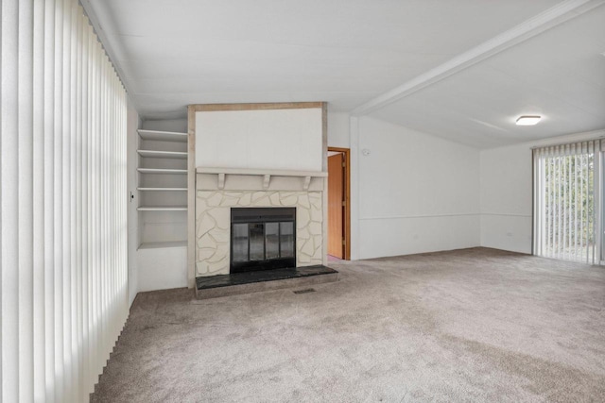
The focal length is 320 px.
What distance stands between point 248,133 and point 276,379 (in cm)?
322

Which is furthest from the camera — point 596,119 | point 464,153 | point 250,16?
point 464,153

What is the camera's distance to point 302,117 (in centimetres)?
470

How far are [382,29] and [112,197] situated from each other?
2.57m

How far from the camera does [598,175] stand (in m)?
5.28

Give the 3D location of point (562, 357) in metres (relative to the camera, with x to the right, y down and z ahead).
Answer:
(1.87, 1.12, 2.29)

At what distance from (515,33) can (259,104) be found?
2975 millimetres

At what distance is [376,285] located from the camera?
4168mm

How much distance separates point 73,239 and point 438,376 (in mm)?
2286

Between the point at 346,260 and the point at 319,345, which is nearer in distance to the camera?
the point at 319,345

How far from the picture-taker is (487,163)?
7.10 meters

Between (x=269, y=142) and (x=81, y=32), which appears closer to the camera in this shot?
(x=81, y=32)

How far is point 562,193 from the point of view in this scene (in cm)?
581

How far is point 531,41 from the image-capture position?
9.54ft

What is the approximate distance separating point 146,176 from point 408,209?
4739mm

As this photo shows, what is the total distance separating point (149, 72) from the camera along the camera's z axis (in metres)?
3.15

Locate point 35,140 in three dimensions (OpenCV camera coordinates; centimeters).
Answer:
(-102, -24, 122)

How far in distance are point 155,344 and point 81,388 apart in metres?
0.88

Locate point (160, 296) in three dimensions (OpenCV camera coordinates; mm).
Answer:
(-1678, 1126, 3760)

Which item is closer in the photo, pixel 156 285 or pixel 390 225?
pixel 156 285

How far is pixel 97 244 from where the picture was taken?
6.73ft

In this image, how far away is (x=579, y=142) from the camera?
548cm

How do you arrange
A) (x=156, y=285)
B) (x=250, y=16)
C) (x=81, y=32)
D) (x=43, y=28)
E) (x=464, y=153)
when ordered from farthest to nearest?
(x=464, y=153) > (x=156, y=285) > (x=250, y=16) > (x=81, y=32) > (x=43, y=28)
